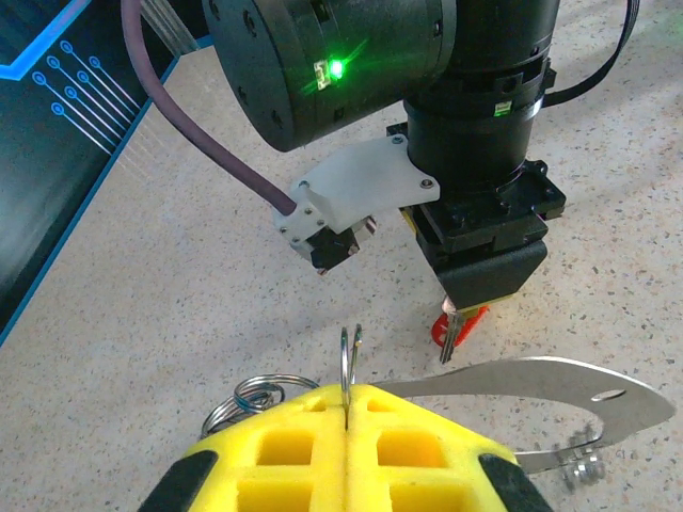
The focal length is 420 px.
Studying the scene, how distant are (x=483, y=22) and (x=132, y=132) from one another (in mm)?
694

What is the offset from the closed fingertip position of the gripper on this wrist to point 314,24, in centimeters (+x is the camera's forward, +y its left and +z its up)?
(1.0, 0.8, 9.2)

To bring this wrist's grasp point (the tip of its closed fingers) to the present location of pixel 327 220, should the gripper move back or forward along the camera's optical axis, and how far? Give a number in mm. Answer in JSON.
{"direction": "forward", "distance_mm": 97}

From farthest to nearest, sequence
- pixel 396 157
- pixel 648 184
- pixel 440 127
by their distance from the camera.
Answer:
1. pixel 648 184
2. pixel 396 157
3. pixel 440 127

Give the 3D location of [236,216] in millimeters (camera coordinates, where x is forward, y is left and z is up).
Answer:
(435, 110, 41)

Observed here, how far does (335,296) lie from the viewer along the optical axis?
0.330 m

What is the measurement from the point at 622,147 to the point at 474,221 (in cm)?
19.9

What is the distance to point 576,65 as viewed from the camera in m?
0.357

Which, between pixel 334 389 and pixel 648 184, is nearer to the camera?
pixel 334 389

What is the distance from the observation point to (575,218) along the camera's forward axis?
28.4cm

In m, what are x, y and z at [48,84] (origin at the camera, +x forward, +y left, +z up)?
(0.588, 0.419, 0.244)

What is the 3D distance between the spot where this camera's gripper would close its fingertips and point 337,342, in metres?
0.216

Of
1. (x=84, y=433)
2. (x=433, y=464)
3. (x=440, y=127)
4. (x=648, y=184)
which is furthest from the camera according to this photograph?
(x=84, y=433)

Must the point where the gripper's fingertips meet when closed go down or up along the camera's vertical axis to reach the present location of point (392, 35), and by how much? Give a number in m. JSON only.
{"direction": "up", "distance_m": 0.095}

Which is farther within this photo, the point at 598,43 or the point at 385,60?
the point at 598,43

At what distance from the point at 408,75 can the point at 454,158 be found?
0.061m

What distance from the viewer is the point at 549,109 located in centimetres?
34.4

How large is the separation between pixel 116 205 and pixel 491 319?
0.498m

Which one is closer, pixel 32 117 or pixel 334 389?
pixel 334 389

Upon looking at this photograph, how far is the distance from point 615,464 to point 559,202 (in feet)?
0.449

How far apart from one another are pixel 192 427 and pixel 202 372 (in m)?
0.043

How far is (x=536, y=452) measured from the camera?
217 mm

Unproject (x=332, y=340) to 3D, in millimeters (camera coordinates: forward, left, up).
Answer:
(309, 7, -63)

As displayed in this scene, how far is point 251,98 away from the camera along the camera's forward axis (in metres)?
0.135

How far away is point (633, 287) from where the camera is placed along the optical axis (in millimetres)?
246

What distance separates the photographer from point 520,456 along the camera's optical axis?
8.64 inches

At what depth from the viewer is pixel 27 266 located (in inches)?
21.68
